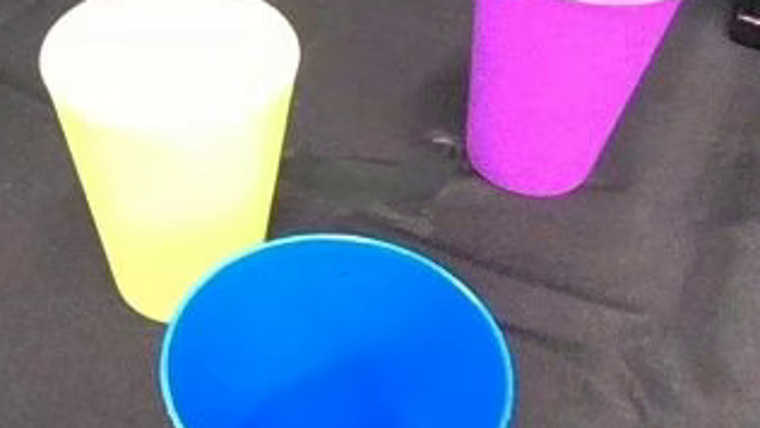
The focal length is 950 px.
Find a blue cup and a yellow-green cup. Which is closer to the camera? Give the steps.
Blue cup: at (335, 371), depth ~ 21.7 cm
Yellow-green cup: at (169, 75), depth ~ 26.3 cm
Depths: 21.7 < 26.3
Answer: blue cup
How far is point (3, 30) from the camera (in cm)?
38.0
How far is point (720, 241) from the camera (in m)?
0.310
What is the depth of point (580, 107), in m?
0.287
